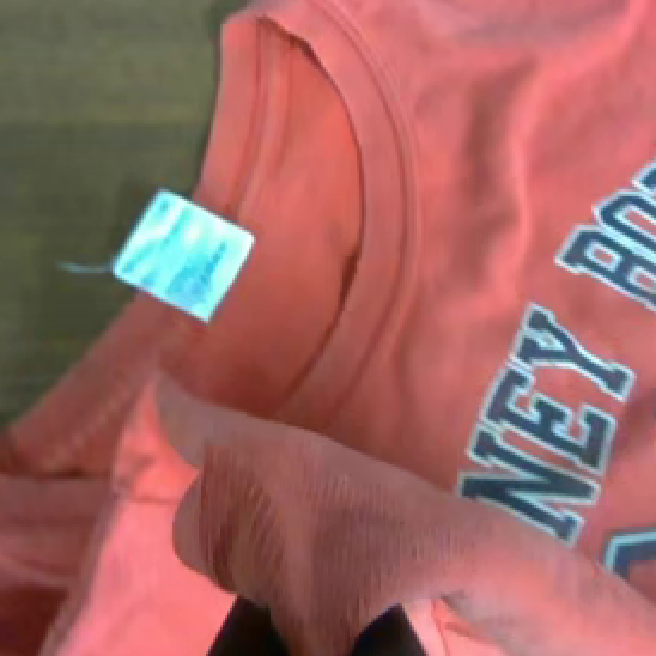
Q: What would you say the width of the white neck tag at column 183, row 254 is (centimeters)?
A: 3.6
